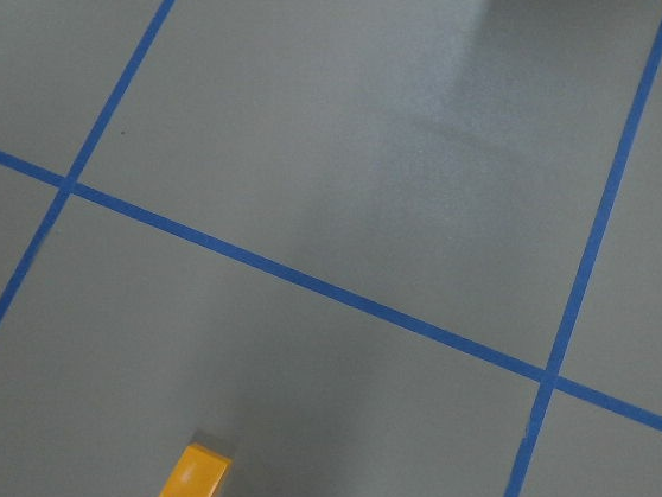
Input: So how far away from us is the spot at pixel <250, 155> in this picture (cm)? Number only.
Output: 44.4
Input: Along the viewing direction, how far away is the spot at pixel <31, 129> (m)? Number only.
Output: 0.452
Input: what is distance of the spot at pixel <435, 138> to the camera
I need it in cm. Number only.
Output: 44.5
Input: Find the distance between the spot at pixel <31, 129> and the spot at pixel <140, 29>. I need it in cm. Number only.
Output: 12.4
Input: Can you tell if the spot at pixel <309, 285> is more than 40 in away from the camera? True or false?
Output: false
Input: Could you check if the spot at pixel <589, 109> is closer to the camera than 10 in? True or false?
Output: false
